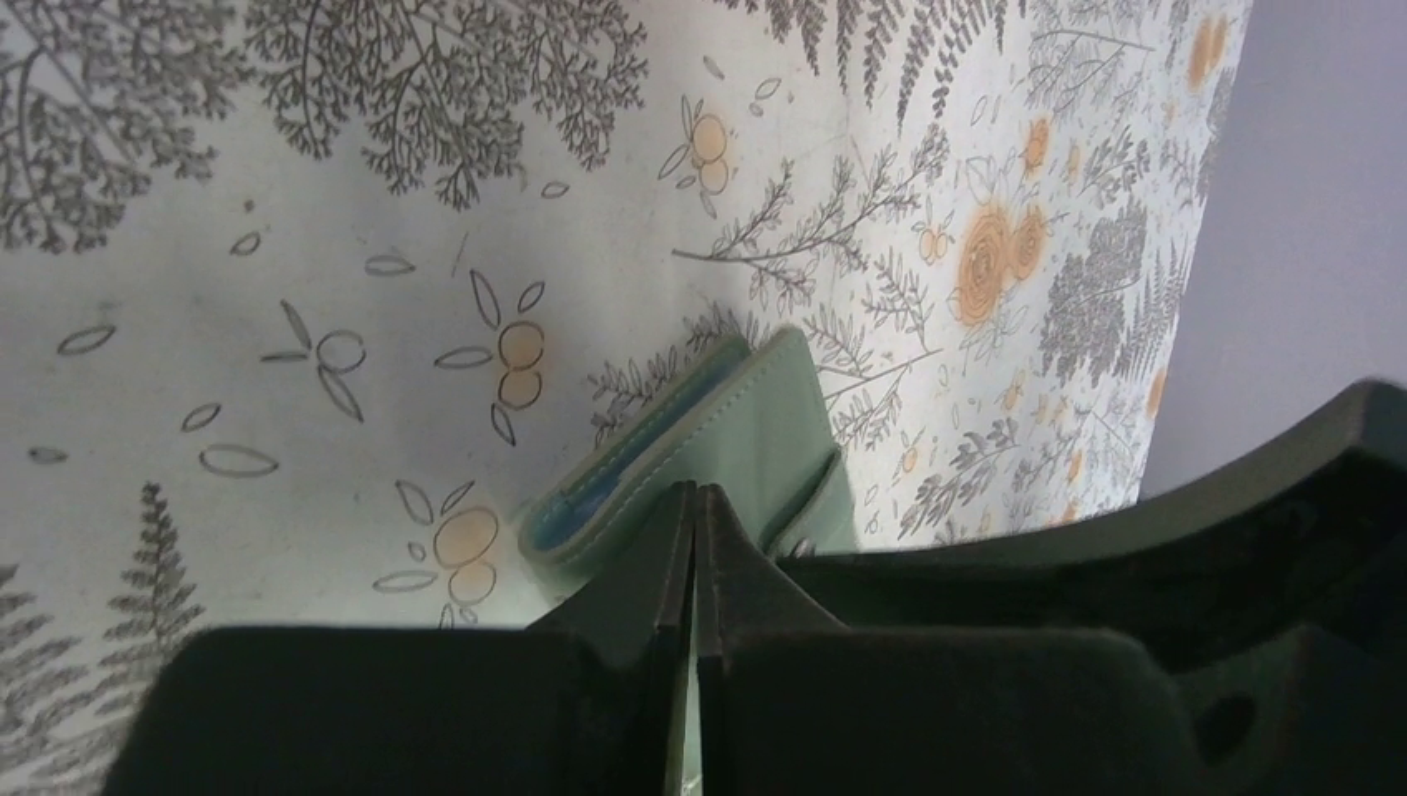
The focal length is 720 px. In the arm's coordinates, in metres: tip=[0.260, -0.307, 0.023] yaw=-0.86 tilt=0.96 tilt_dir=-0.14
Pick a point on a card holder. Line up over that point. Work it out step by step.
Card holder: pixel (730, 431)
Where the gripper would land: (641, 473)
Gap right in the image: about 0.016 m
Gap up in the image: about 0.008 m
Image right, in the arm's axes = (cos(yaw), sin(yaw)) = (cos(-0.86), sin(-0.86)) = (0.652, -0.758)
Image up, in the arm's axes = (-sin(yaw), cos(yaw)) = (0.758, 0.652)
Move = gap right * image right + gap up * image up = 0.016 * (0.652, -0.758) + 0.008 * (0.758, 0.652) = (0.016, -0.007) m
Goal = tip + move = (0.260, -0.307) + (0.016, -0.007) = (0.276, -0.314) m
Length of the move = sqrt(0.016^2 + (-0.007)^2) = 0.017 m
Lined up to begin with (within 0.02 m)? 0.017 < 0.02, so yes
